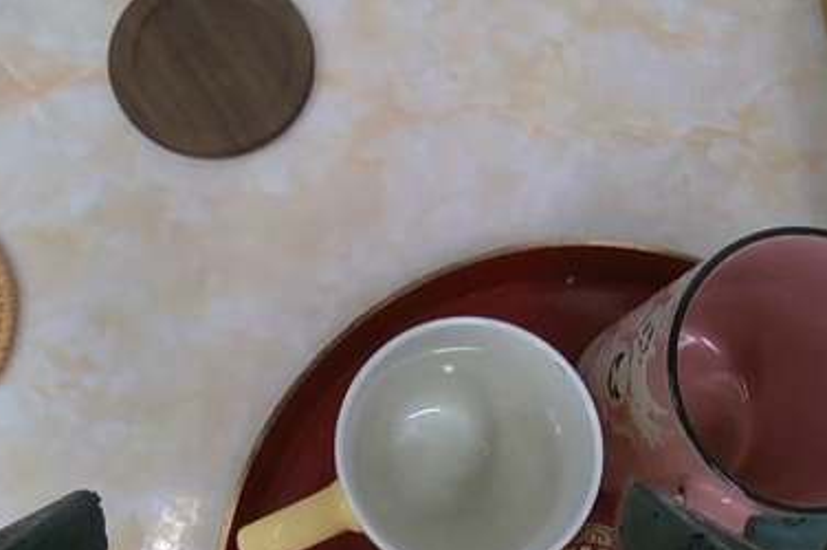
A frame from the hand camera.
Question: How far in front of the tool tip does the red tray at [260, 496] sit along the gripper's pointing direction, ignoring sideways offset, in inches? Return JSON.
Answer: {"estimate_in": 4.3}

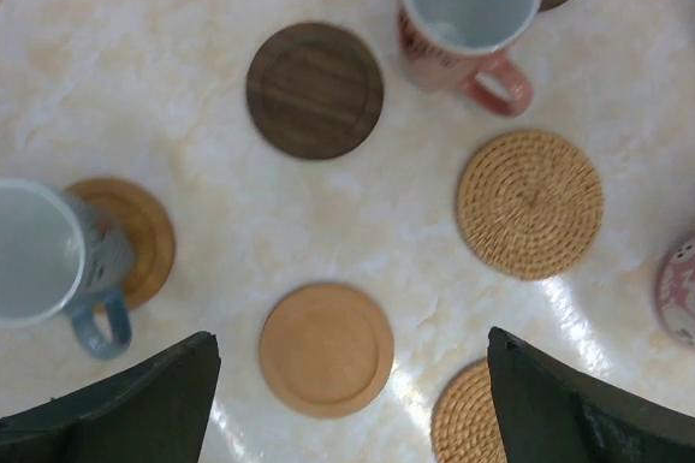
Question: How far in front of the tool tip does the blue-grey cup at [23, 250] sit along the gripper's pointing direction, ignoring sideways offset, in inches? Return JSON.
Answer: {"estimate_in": 4.3}

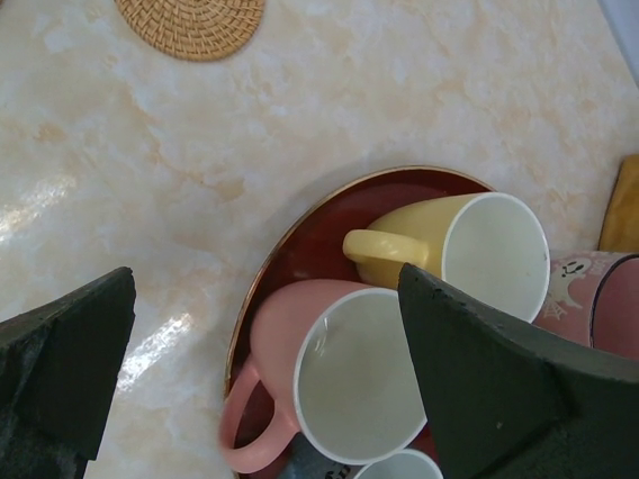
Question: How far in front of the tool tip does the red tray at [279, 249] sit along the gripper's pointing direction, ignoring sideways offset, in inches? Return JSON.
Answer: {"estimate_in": 3.2}

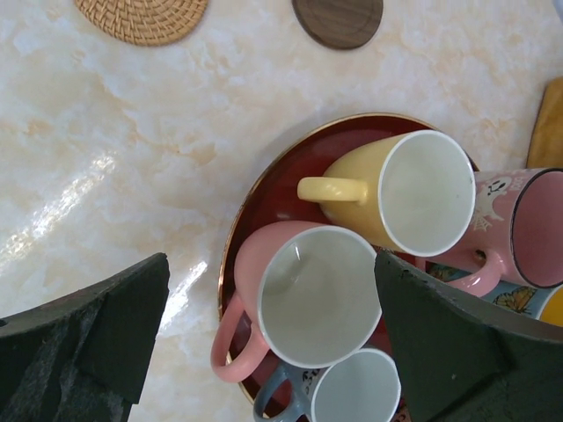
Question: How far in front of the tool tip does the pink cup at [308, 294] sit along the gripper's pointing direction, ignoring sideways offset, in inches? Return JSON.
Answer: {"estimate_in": 1.7}

